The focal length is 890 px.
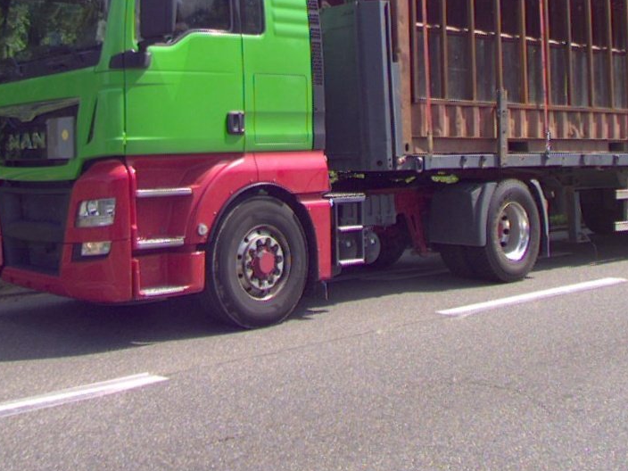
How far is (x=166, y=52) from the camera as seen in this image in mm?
6491

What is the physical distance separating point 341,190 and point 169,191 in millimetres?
2780

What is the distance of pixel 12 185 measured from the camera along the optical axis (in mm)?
7559

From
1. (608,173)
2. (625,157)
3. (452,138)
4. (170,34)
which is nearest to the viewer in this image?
(170,34)

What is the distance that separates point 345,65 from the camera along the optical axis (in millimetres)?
8481

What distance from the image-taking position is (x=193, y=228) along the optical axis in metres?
6.81

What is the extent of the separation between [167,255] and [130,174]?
75cm

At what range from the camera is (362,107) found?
8.39 meters

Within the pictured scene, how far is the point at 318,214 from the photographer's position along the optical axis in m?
7.56

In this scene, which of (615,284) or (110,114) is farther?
(615,284)

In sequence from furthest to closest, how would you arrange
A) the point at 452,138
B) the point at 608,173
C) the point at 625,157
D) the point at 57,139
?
1. the point at 608,173
2. the point at 625,157
3. the point at 452,138
4. the point at 57,139

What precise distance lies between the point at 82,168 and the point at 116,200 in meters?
0.35

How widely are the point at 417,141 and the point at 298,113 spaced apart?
5.35 feet

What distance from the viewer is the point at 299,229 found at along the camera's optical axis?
7.47 metres

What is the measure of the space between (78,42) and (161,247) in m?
1.75

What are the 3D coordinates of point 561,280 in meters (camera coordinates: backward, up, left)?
(-9.70, -0.42, -2.53)

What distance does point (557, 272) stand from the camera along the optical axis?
1044 centimetres

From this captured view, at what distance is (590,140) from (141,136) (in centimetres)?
628

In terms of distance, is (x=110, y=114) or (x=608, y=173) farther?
(x=608, y=173)

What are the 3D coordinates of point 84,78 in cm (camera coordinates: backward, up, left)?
(-652, 114, 175)

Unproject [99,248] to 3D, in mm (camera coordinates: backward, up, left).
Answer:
(-6613, -100, 1622)

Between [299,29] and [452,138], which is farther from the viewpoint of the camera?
[452,138]

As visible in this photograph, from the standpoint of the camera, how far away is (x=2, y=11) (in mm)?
7844
